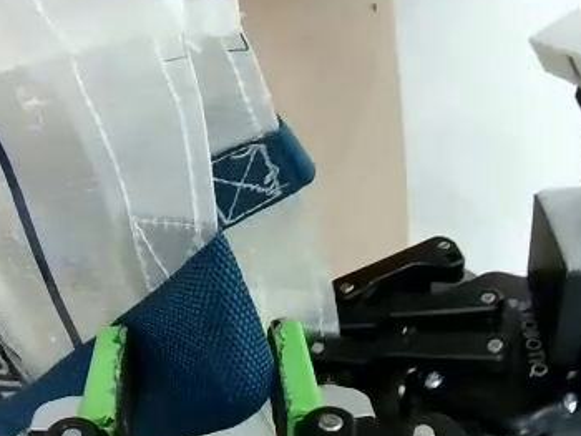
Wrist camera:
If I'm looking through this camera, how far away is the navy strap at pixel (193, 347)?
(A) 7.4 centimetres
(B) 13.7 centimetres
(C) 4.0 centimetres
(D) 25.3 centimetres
(B)

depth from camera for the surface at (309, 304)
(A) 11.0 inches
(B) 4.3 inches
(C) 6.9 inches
(C)

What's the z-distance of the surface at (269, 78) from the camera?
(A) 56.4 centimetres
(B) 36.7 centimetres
(A)

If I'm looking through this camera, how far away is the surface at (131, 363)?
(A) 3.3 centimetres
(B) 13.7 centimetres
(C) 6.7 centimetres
(B)

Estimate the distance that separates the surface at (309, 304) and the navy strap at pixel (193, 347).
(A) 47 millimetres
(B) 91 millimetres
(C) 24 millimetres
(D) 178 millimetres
(A)

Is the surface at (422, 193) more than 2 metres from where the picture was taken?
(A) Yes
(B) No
(B)

